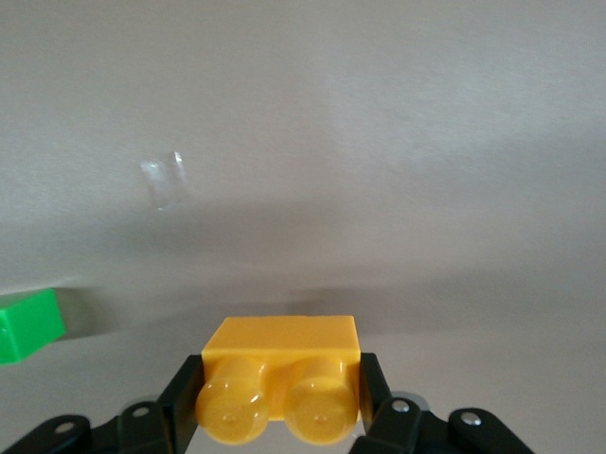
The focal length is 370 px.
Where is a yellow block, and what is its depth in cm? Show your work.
Pixel: (289, 368)
Endpoints: (205, 380), (358, 380)
Apparent size = 358 - 205 = 153 px
True size: about 5.7 cm
Distance from the camera = focal length * true size / apparent size = 370 * 5.7 / 153 = 13.8 cm
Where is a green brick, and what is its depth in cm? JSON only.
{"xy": [30, 316], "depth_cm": 20.8}
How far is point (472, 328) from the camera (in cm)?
22.9
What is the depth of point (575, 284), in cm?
22.3
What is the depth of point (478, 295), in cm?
22.5
